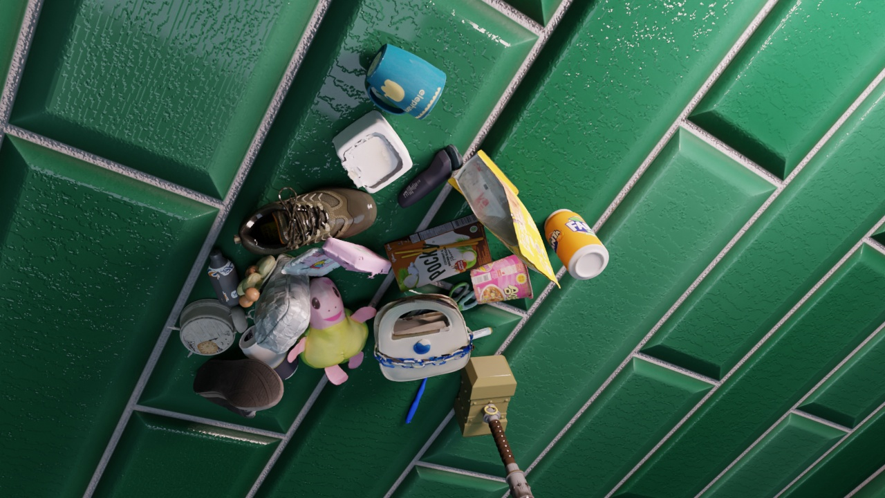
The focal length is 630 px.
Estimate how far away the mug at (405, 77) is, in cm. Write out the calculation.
Edges: (369, 66), (437, 102)
Actual span across the line of sight: about 11.9 cm
Span in the image = sqrt((437 - 369)^2 + (102 - 66)^2) = 77 px
Depth = focal length * actual span / span in the image = 630 * 11.9 / 77 = 97.4 cm
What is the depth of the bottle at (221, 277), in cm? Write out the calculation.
Edges: (212, 248), (235, 306)
Actual span across the line of sight: about 10.9 cm
Span in the image = sqrt((235 - 212)^2 + (306 - 248)^2) = 62 px
Depth = focal length * actual span / span in the image = 630 * 10.9 / 62 = 110.8 cm
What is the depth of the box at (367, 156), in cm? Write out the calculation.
Edges: (352, 123), (391, 182)
Actual span across the line of sight: about 11.7 cm
Span in the image = sqrt((391 - 352)^2 + (182 - 123)^2) = 71 px
Depth = focal length * actual span / span in the image = 630 * 11.7 / 71 = 103.8 cm
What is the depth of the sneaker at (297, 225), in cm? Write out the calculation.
Edges: (234, 239), (376, 205)
Actual span across the line of sight: about 23.6 cm
Span in the image = sqrt((376 - 234)^2 + (239 - 205)^2) = 146 px
Depth = focal length * actual span / span in the image = 630 * 23.6 / 146 = 101.8 cm
